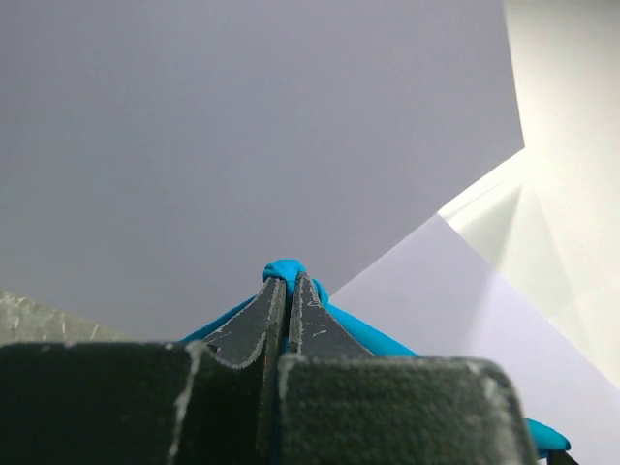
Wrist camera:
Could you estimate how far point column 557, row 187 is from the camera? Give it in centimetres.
134.4
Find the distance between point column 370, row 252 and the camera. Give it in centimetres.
116.4
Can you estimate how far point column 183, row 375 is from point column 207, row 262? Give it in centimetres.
95.9
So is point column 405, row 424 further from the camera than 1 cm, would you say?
Yes.
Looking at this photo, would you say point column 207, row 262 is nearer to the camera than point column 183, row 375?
No.
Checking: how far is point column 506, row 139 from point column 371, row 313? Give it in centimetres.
62.3
